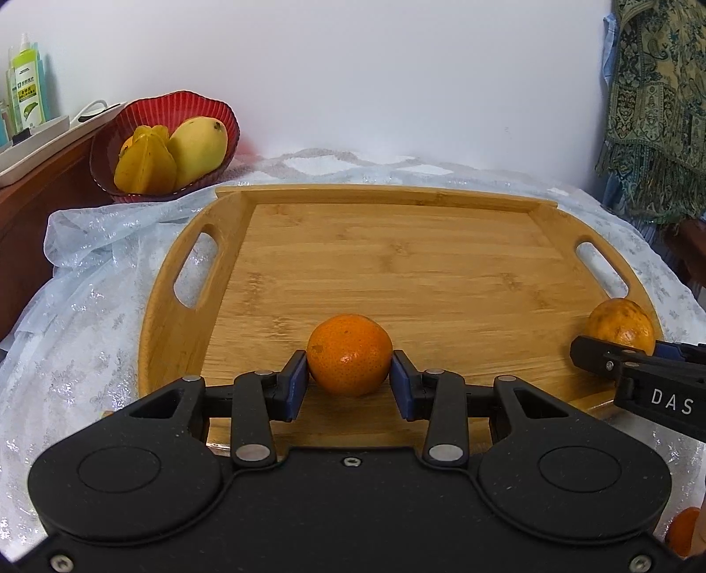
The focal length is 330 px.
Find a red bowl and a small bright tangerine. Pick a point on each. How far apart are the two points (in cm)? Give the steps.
Red bowl: pixel (133, 119), depth ≈ 37.5 cm
Small bright tangerine: pixel (350, 354), depth ≈ 13.3 cm
Offset across the image ≈ 42.7 cm
Depth offset = 37.5 − 13.3 = 24.2 cm
Straight-line distance = √(offset across the image² + depth offset²) = √(42.7² + 24.2²) = 49.1 cm
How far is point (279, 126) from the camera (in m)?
0.514
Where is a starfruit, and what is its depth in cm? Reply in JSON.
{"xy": [146, 165], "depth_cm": 29.9}
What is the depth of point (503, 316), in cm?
21.3
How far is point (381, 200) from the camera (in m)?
0.324
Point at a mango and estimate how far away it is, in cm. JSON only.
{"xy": [197, 147], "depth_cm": 33.5}
